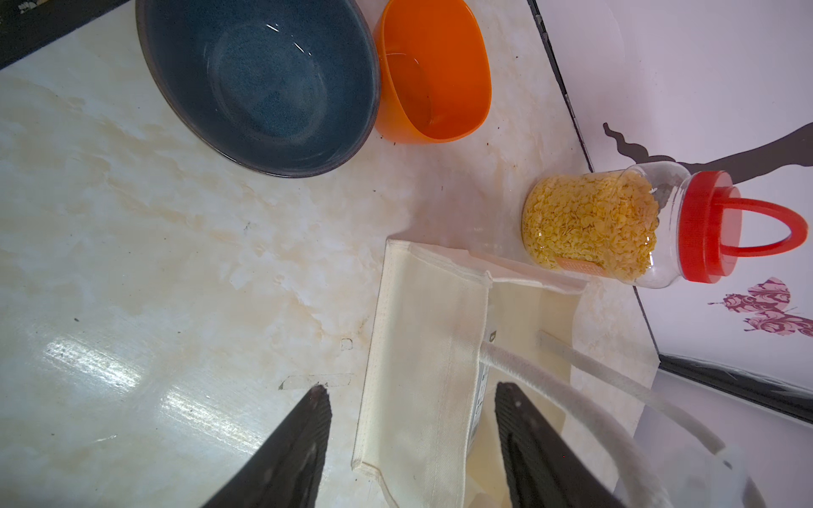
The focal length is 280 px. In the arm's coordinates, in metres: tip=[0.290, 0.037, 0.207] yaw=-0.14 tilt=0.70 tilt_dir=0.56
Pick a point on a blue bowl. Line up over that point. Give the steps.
Blue bowl: pixel (258, 84)
Spot straight below the gripper: (293, 295)
Gap right in the picture ≈ -0.026 m
Gap up in the picture ≈ 0.164 m
Picture right, in the arm's axes = (cos(yaw), sin(yaw)) = (cos(-0.14), sin(-0.14)) = (0.990, -0.140)
Picture up, in the arm's axes = (-sin(yaw), cos(yaw)) = (0.140, 0.990)
Move = gap right × picture right + gap up × picture up = -0.026 × (0.990, -0.140) + 0.164 × (0.140, 0.990) = (-0.003, 0.166) m
Goal = tip + move = (0.290, 0.037) + (-0.003, 0.166) = (0.287, 0.203) m
Length of the move = √((-0.003)² + 0.166²) = 0.166 m
Lined up already (within 0.02 m)? 0.166 ≥ 0.02, so no
